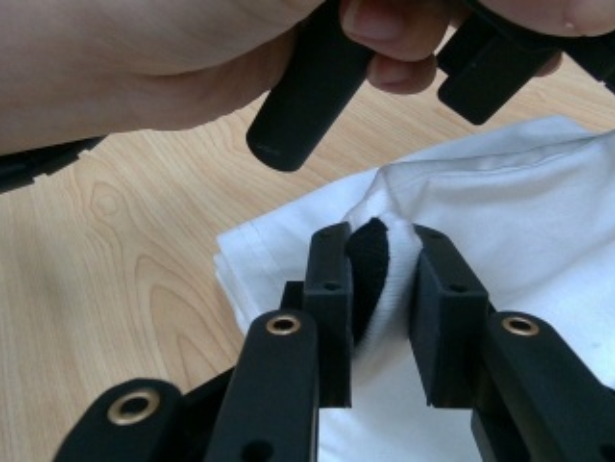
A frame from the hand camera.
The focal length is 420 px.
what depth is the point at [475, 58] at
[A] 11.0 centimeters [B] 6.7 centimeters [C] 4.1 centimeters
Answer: [A] 11.0 centimeters
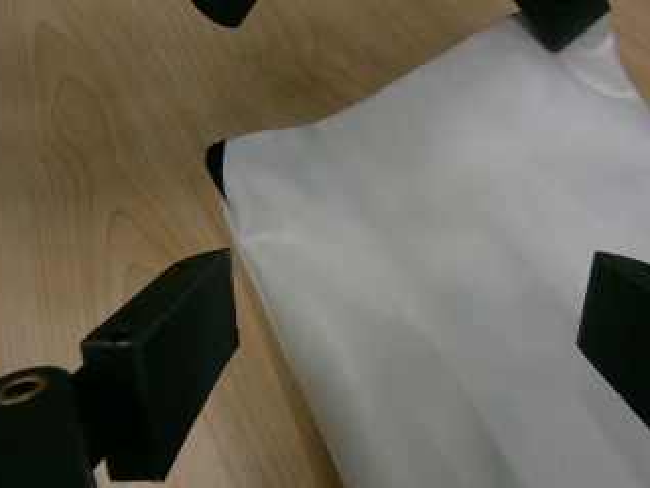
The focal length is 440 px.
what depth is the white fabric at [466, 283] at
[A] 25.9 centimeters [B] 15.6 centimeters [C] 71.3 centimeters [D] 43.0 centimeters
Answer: [B] 15.6 centimeters
